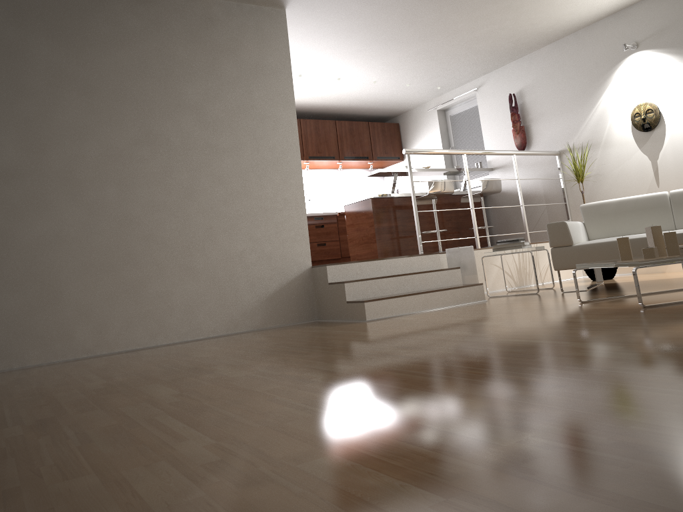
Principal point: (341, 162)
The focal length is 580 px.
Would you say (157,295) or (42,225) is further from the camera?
(157,295)

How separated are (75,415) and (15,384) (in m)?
1.29

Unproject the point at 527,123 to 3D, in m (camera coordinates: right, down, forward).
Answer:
(2.36, -0.50, 7.40)

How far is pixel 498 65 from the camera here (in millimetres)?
7672

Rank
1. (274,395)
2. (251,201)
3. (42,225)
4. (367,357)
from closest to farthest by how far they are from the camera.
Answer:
(274,395) → (367,357) → (42,225) → (251,201)

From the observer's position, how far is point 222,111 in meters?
4.85

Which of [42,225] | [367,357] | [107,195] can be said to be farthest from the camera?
[107,195]

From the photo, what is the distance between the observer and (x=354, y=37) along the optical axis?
6.22 meters

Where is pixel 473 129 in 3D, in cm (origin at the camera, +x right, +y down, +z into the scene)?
(190, -48, 842)

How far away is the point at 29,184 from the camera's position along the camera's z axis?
3993mm

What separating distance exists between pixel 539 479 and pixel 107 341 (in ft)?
12.1

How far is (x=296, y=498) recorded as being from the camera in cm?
101

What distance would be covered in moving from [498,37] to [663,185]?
2345mm

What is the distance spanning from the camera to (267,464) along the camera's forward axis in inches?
48.1

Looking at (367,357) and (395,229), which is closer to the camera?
(367,357)

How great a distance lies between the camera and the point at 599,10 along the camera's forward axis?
20.5 feet

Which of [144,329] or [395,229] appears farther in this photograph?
[395,229]

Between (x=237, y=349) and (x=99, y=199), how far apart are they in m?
1.62

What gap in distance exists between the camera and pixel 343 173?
9646 millimetres

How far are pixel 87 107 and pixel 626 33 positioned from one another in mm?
5397

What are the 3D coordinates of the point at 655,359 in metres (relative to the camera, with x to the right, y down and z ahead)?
(0.97, 0.61, 1.81)

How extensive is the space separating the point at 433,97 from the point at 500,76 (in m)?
1.30

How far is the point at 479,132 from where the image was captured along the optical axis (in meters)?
8.31
